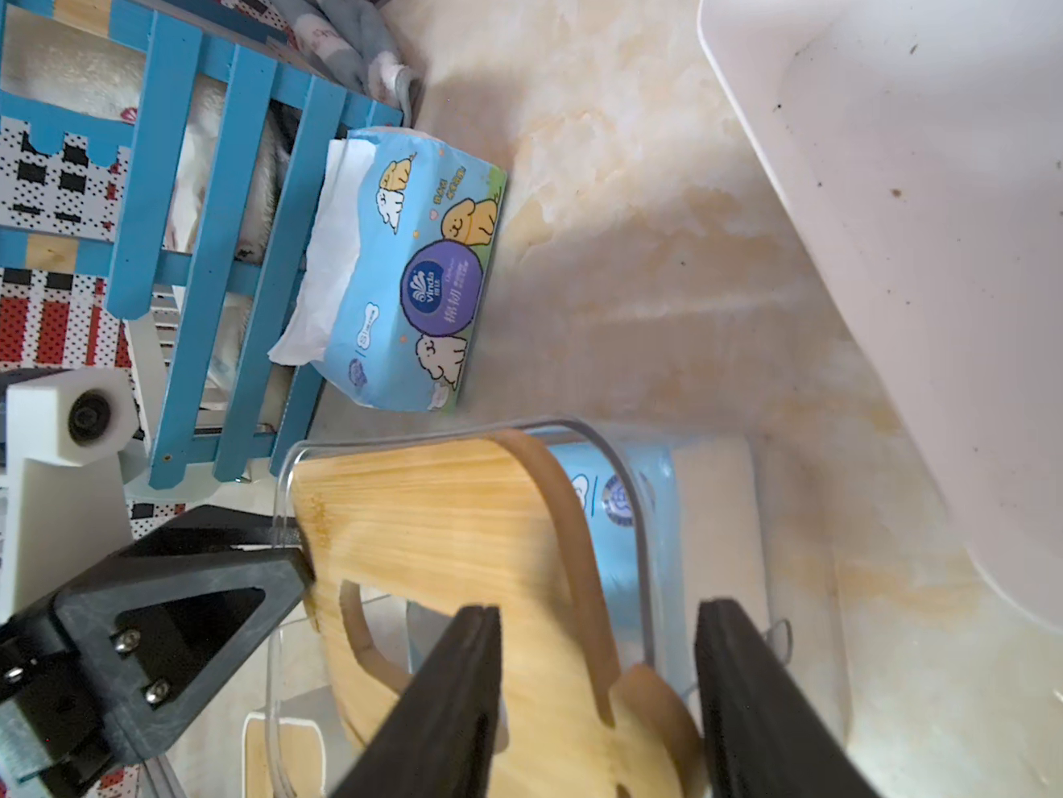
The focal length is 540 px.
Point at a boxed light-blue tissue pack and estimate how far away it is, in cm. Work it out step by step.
Pixel: (400, 249)
Opposite edges: (356, 401), (433, 138)
Apparent size = sqrt((433 - 356)**2 + (401 - 138)**2) = 274 px
Actual size ~ 13.5 cm
Depth = focal length * actual size / apparent size = 540 * 13.5 / 274 = 26.6 cm
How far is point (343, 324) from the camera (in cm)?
30.2
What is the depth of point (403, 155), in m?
0.280
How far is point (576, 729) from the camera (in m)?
0.100
